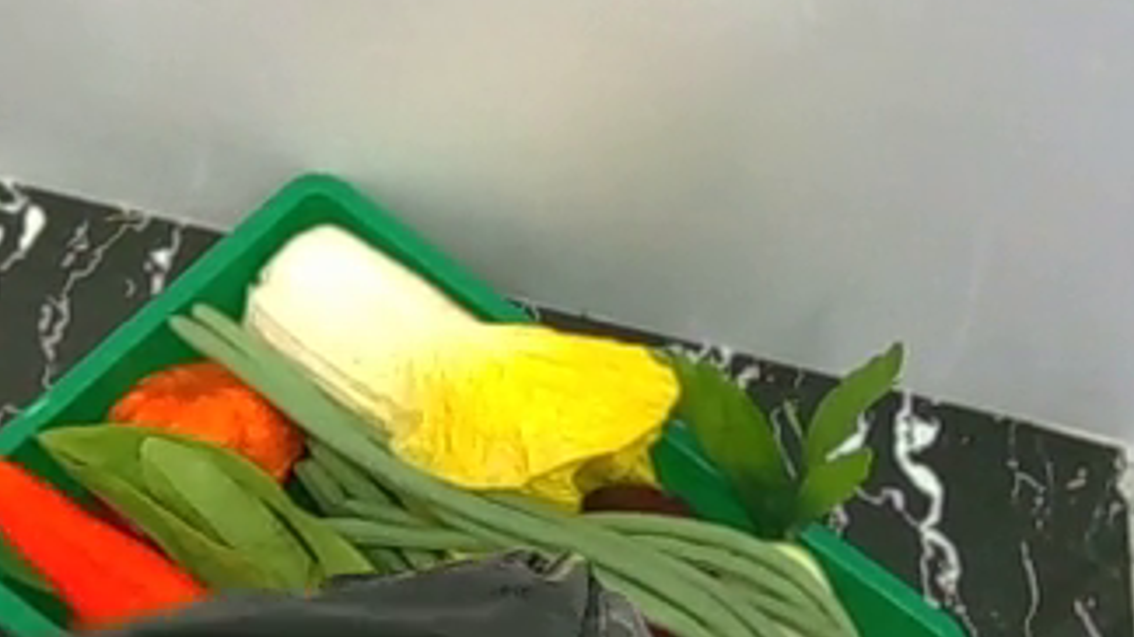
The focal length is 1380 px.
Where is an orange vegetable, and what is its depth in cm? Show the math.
Position in the image: (201, 400)
Edge pixels: (138, 382), (303, 441)
Size in pixels = √((303 − 138)² + (441 − 382)²) = 175 px
Real size ≈ 7.4 cm
Distance from the camera = focal length × real size / size in pixels = 1380 × 7.4 / 175 = 58.4 cm
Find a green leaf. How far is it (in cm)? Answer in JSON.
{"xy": [869, 383], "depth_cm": 57.1}
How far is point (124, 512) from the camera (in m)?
0.534
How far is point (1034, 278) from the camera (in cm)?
63.6
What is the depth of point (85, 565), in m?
0.513
